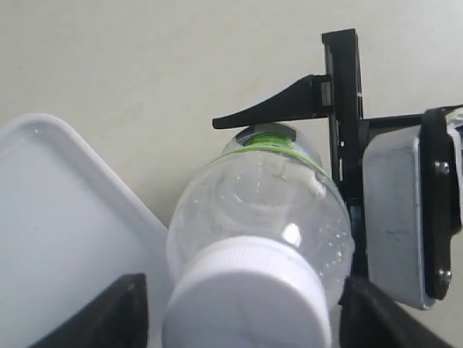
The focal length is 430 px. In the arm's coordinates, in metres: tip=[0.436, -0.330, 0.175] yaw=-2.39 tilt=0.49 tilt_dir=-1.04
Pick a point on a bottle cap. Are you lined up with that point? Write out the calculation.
Bottle cap: at (246, 342)
Spot straight below the gripper: (250, 308)
Error right in the image ≈ -0.004 m
Error up in the image ≈ -0.003 m
Image right, in the arm's axes = (cos(yaw), sin(yaw)) = (cos(-2.39), sin(-2.39)) = (-0.731, -0.683)
Image up, in the arm's axes = (-sin(yaw), cos(yaw)) = (0.683, -0.731)
Move = error right · image right + error up · image up = -0.004 · (-0.731, -0.683) + (-0.003) · (0.683, -0.731) = (0.001, 0.005) m
Goal = tip + move = (0.436, -0.330) + (0.001, 0.005) = (0.437, -0.325) m
Distance to move = √(0.001² + 0.005²) = 0.005 m
Lined up (within 0.02 m)? 0.005 < 0.02, so yes
